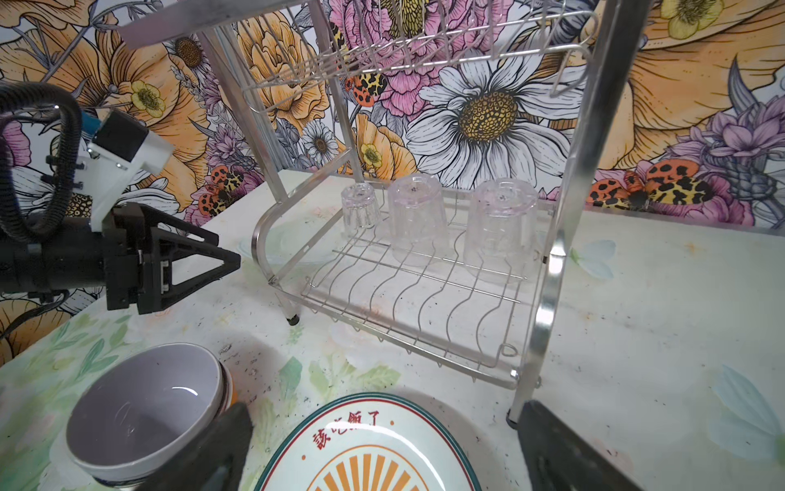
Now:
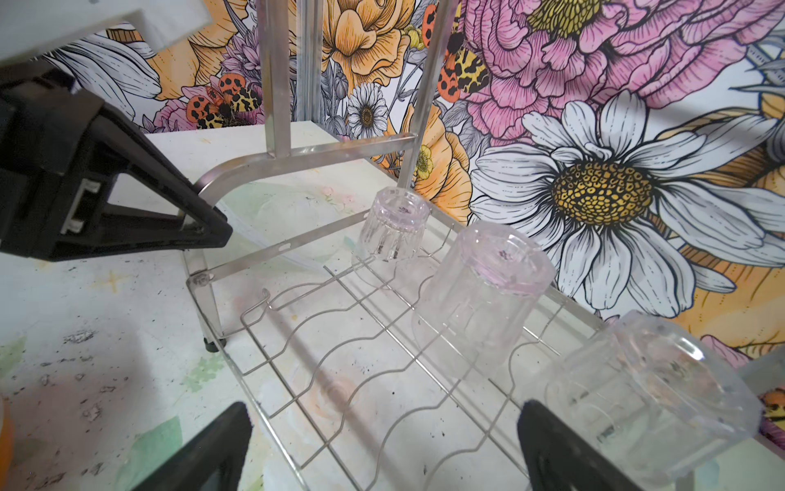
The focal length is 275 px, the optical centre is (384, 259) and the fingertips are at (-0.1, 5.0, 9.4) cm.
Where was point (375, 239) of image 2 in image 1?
[353, 220]
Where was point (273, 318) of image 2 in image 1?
[315, 293]
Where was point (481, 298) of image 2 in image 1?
[413, 218]
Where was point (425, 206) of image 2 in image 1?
[370, 185]
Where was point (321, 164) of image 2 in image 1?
[304, 195]
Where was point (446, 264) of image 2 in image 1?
[390, 211]
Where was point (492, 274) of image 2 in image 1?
[410, 201]
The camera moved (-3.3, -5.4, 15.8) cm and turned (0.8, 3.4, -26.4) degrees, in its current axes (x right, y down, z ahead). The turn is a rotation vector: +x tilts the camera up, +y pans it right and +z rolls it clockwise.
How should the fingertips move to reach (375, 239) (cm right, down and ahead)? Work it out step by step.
Same point in image 1: (353, 220)
Lens distortion: small
Corrected for the turn = (353, 220) rotated by (-0.8, -3.4, 26.4) degrees = (357, 210)
Disparity in y = 210 - 239 = -29 px
Pixels from centre = 210 - 259 = -49 px
Depth = (focal length × move down - pixels from centre × move ahead) / disparity = (275 × (-5.4) - (-49) × 15.8) / (-29) = (-1485 - (-774.2)) / (-29) = -710.8 / (-29) = 24.5 cm
Right of the camera = (x - centre x) × depth / focal length = (375 - 384) × 24.5 / 275 = -0.8 cm
Down from the camera = (y - centre y) × depth / focal length = (239 - 259) × 24.5 / 275 = -1.8 cm
Offset = (right, down, depth) - fingertips = (-0.8, -1.8, 24.5) - (-0.1, 5.0, 9.4) = (-0.7, -6.8, 15.1) cm
Would closing now pinch that exact spot? no
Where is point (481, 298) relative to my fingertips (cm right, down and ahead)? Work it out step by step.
Same point in image 1: (413, 218)
Lens distortion: small
Corrected for the turn = (413, 218) rotated by (-0.8, -3.4, 26.4) degrees = (411, 235)
Disparity in x = 411 - 481 = -70 px
Pixels from centre = 411 - 384 = 27 px
Depth = (focal length × move right - pixels from centre × move ahead) / disparity = (275 × (-3.3) - 27 × 15.8) / (-70) = (-907.5 - 426.6) / (-70) = -1334.1 / (-70) = 19.1 cm
Right of the camera ≈ 6.7 cm
Down from the camera ≈ 2.5 cm
Offset = (right, down, depth) - fingertips = (6.7, 2.5, 19.1) - (-0.1, 5.0, 9.4) = (6.8, -2.5, 9.7) cm
Would closing now pinch that exact spot? no
